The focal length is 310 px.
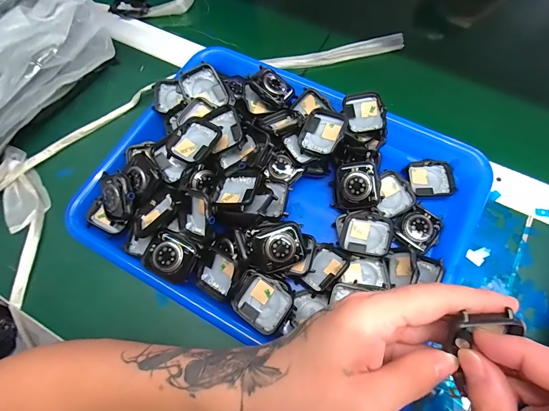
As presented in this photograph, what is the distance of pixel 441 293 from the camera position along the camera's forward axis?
15.8 cm

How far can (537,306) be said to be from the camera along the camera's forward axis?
0.854 feet

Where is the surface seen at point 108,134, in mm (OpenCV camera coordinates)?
(-187, -81, 368)

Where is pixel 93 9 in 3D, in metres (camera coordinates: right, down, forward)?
(-0.195, -0.213, 0.353)

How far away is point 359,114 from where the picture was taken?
1.003 feet

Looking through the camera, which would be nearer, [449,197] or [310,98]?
[449,197]

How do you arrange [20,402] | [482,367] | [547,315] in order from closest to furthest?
[482,367] < [20,402] < [547,315]

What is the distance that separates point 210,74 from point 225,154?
0.270 ft

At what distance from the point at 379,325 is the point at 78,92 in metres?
0.407

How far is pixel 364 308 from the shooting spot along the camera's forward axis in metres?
0.154

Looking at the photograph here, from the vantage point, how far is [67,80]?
36.2cm

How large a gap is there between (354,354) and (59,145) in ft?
1.199

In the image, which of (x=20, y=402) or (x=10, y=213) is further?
(x=10, y=213)

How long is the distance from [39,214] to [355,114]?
0.328 m

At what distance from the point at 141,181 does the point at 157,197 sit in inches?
0.77

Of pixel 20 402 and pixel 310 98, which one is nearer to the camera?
pixel 20 402

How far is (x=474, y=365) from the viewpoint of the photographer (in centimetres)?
15.4

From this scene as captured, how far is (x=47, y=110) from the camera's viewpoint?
36.1 cm

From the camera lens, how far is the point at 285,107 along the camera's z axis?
0.316 metres

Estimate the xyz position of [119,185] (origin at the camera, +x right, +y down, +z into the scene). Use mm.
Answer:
(-135, -17, 282)

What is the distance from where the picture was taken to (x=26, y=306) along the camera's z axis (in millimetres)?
305

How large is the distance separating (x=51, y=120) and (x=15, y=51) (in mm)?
80

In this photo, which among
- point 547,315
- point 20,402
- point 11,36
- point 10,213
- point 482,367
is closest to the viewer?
point 482,367
